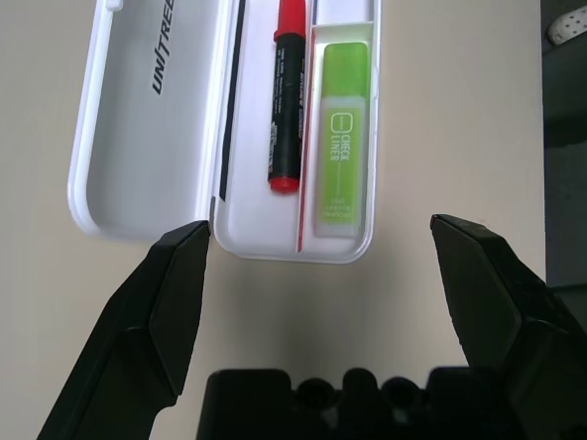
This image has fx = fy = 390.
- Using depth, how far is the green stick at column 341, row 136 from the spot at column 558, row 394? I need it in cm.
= 16.3
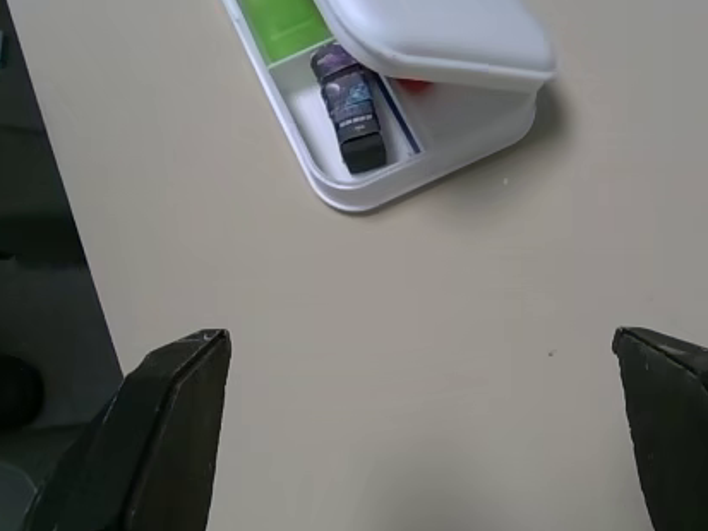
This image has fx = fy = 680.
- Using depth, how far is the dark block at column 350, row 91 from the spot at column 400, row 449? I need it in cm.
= 12.7
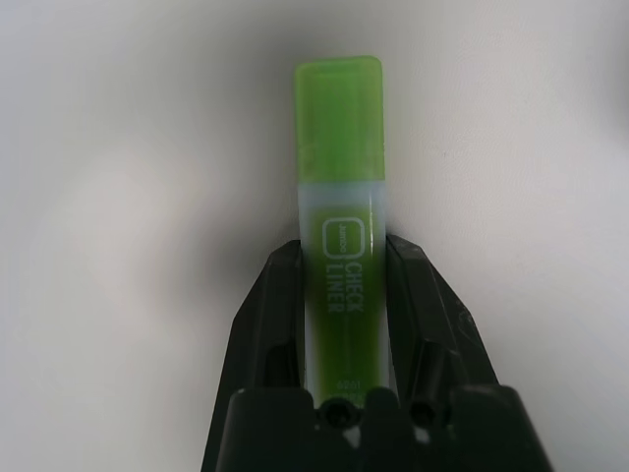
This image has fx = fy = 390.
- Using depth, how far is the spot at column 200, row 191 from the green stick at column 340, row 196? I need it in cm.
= 4.3
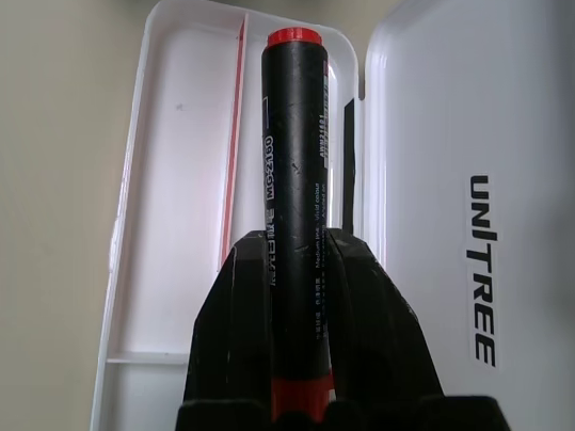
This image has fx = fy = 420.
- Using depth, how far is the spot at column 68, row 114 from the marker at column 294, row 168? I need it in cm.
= 10.0
